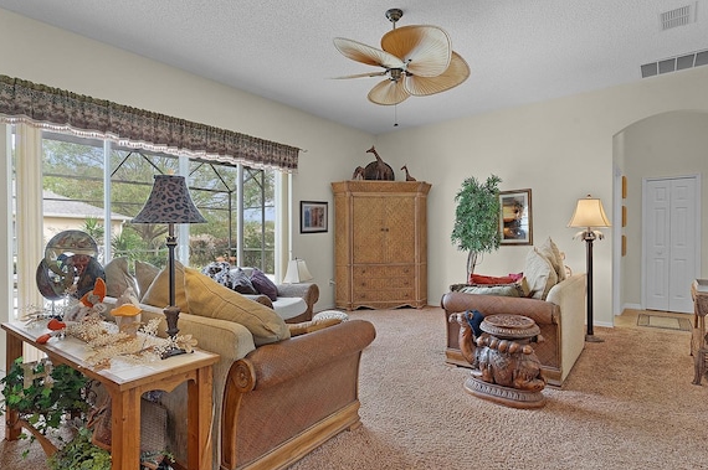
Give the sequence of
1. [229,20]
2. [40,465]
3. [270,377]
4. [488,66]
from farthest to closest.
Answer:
[488,66] > [229,20] > [40,465] > [270,377]

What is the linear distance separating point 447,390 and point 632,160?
5271 mm

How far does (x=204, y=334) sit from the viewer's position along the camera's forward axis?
71.4 inches

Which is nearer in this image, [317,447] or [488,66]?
[317,447]

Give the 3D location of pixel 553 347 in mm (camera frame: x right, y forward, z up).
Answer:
(1532, 3042, -868)

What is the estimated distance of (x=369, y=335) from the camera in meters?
2.32

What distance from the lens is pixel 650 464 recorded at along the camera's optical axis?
1954 mm

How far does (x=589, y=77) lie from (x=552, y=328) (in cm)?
311

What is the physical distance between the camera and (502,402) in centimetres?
268

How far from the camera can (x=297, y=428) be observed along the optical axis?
2.02 metres

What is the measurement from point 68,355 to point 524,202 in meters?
5.27

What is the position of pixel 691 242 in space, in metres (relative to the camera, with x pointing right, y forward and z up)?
(4.81, 5.64, -0.11)

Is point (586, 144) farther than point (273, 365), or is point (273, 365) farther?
point (586, 144)

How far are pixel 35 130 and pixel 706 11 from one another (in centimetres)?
545

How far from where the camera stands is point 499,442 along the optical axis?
221cm

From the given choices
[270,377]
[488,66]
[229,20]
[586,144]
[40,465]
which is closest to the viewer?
[270,377]

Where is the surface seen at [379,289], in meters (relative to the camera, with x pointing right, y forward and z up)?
(0.39, 6.06, -0.83)

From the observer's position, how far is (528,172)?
547 centimetres

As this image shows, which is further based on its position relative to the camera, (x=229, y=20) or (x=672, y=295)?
(x=672, y=295)

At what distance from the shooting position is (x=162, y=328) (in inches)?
80.2

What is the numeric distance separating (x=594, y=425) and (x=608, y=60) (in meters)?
3.55

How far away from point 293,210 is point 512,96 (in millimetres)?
3239

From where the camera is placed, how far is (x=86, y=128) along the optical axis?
3.55 m
